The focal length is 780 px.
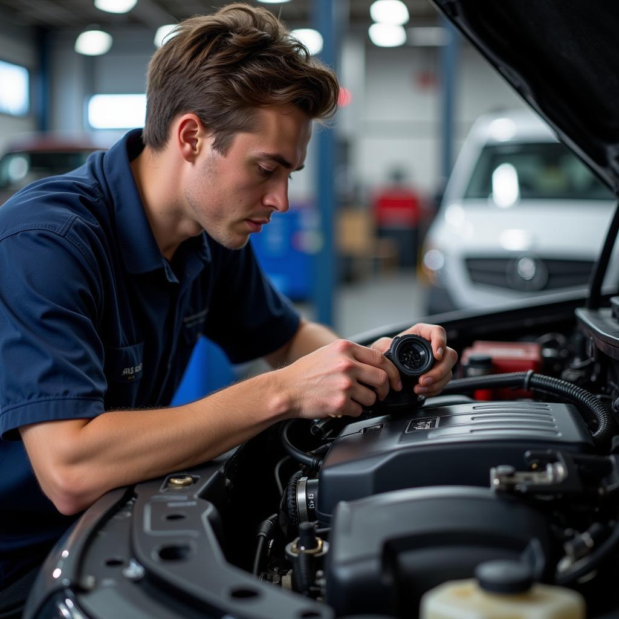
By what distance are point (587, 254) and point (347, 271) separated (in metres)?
6.30

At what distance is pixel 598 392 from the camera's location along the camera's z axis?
144 cm

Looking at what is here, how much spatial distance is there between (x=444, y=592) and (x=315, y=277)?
4.26m

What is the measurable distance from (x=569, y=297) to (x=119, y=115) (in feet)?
41.8

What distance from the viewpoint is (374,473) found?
3.00 ft

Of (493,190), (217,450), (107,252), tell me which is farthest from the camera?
(493,190)

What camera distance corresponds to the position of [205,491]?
100 centimetres

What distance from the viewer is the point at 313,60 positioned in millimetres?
1534

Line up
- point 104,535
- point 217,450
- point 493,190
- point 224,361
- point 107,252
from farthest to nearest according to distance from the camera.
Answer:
1. point 493,190
2. point 224,361
3. point 107,252
4. point 217,450
5. point 104,535

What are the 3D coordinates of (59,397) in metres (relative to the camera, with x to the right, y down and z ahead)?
(-0.34, 0.12, 1.06)

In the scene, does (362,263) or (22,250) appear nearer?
(22,250)

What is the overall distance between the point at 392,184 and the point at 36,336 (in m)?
14.5

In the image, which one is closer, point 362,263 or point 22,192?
point 22,192

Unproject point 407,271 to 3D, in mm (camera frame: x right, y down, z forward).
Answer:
(1578, -607, 12461)

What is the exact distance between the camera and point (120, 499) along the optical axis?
1.00m

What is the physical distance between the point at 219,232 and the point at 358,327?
528 centimetres

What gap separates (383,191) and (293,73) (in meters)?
12.8

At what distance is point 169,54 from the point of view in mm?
1475

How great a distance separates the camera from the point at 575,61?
135 centimetres

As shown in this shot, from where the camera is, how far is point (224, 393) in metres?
1.13

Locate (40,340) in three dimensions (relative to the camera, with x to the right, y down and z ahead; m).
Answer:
(-0.38, 0.04, 1.09)

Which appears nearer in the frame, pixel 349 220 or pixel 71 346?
pixel 71 346

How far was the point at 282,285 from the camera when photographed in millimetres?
7156
